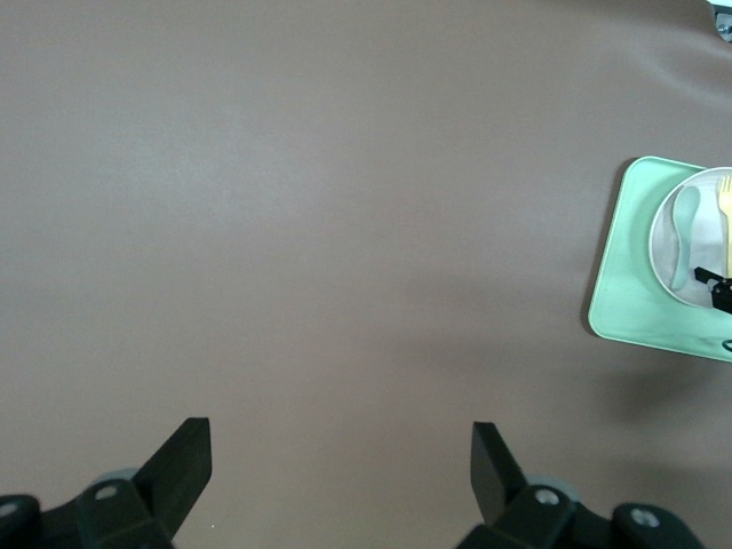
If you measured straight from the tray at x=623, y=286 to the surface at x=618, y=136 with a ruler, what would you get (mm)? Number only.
215
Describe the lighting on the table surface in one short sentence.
The lighting is soft, with a faint glare and some blurry shadows on the surface.
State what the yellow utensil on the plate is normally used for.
It is a fork, normally used for picking up and eating food.
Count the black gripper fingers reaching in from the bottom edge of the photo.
Two gripper fingers
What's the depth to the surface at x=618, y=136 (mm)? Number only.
622
